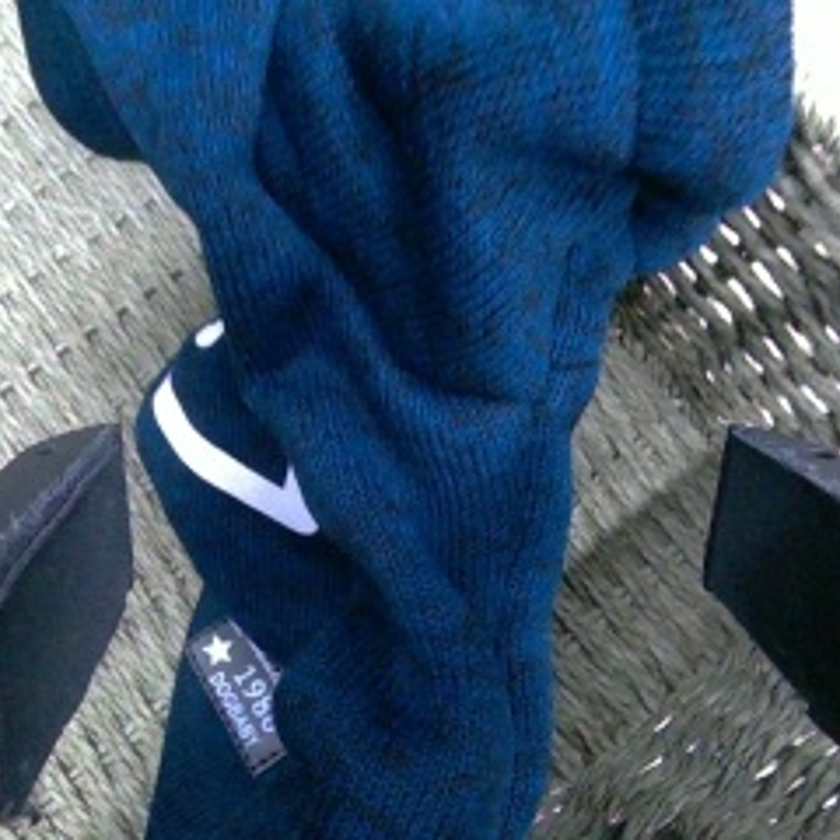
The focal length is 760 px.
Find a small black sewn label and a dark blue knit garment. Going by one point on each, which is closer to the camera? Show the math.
Small black sewn label: at (236, 673), depth ≈ 19.7 cm
Dark blue knit garment: at (439, 162), depth ≈ 10.6 cm
Depths: 10.6 < 19.7
Closer to the camera: dark blue knit garment
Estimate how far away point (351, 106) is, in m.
0.110
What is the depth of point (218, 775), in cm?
19.4
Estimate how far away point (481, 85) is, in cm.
10.0
